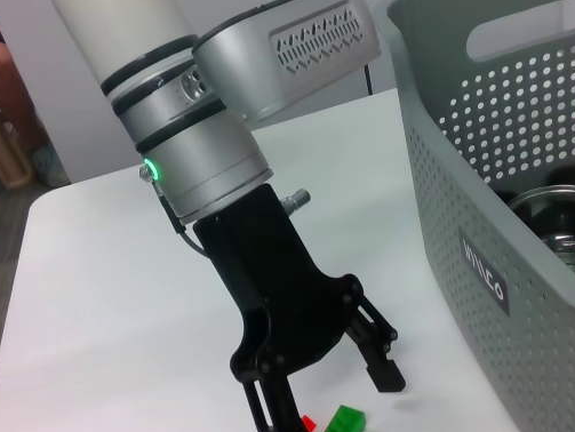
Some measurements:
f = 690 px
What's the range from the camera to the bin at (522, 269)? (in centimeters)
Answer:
28.4 cm
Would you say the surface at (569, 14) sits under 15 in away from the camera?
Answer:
No
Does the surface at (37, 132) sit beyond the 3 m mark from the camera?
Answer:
No
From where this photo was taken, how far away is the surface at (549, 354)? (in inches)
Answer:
11.5 in
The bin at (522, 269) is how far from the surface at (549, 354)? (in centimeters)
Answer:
3.9 cm
